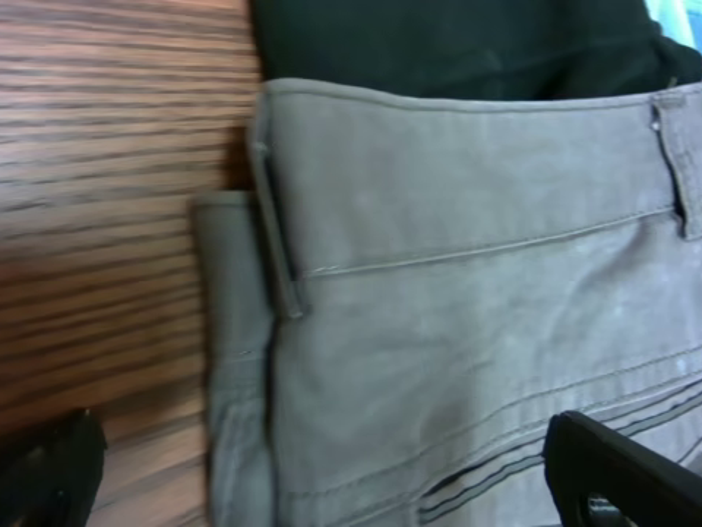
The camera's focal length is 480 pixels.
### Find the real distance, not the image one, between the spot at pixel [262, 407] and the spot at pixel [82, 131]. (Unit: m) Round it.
0.07

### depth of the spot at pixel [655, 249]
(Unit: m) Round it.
0.16

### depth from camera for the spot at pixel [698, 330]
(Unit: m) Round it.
0.17

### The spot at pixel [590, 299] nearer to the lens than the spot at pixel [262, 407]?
no

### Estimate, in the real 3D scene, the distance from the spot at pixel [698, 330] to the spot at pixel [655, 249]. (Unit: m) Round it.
0.03

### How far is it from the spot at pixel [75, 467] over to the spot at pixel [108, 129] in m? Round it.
0.07

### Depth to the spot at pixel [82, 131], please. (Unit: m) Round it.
0.10

